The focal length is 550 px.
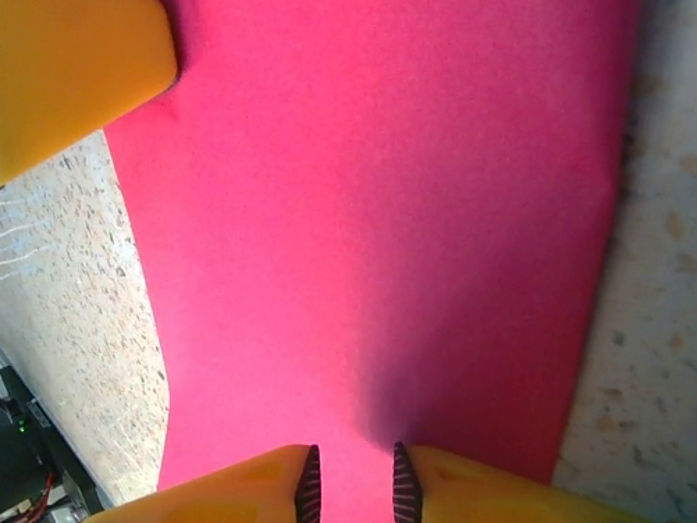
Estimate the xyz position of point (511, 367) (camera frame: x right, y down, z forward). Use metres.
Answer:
(0.022, 0.014, 0.073)

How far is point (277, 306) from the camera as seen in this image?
0.360ft

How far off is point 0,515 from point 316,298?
48.8 cm

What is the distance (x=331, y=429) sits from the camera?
0.367 ft

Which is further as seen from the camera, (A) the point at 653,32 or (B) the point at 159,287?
(B) the point at 159,287

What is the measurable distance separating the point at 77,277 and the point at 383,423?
163mm

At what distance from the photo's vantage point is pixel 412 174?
74 millimetres

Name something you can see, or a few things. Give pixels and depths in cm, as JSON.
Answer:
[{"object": "pink sheet", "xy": [376, 207], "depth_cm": 8.1}]

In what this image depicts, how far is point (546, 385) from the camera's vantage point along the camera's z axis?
0.227 ft

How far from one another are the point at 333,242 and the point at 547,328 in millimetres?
38

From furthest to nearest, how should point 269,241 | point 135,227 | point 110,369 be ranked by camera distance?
point 110,369 > point 135,227 > point 269,241

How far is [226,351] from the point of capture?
13.3cm

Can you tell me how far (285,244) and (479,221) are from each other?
0.042 metres

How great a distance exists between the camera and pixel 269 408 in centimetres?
12.9

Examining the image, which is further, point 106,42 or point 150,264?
point 150,264

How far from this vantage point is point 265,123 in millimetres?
92

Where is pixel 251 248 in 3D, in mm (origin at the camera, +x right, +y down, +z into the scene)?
(-19, -3, 109)

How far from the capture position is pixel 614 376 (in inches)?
2.37
